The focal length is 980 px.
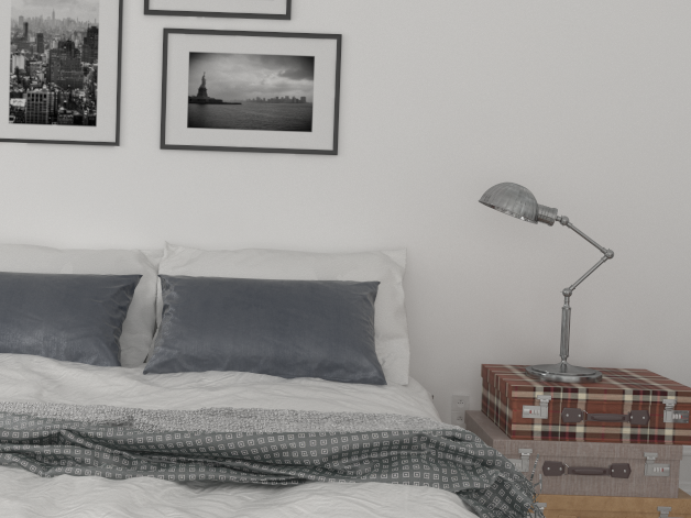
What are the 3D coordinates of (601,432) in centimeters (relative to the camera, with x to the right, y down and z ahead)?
(87, 59, 338)

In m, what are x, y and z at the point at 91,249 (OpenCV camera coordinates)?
(-1.04, -0.04, 3.93)

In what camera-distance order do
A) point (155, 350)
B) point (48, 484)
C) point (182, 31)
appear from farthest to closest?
point (182, 31) → point (155, 350) → point (48, 484)

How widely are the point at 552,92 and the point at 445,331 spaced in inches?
41.9

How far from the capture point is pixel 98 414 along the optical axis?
2412 mm

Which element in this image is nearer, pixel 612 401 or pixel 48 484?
pixel 48 484

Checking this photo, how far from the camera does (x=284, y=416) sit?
8.46 feet

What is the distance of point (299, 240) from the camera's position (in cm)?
399

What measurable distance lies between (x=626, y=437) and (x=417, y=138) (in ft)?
4.68

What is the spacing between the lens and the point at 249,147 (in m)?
3.95

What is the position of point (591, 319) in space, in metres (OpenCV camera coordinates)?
(1.01, 0.25, 4.08)

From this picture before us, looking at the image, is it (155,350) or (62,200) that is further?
(62,200)

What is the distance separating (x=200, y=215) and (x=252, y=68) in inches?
24.7

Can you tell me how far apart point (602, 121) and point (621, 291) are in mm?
702

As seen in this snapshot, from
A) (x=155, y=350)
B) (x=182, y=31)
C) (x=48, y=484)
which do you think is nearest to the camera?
(x=48, y=484)

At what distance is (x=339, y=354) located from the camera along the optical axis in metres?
3.32

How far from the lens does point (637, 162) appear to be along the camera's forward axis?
407 cm

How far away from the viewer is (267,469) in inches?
83.3

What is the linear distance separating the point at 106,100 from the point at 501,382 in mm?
1907

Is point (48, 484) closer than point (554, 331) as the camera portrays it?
Yes

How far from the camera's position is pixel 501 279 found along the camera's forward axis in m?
4.05

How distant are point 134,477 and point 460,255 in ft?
7.34

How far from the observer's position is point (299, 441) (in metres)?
2.11
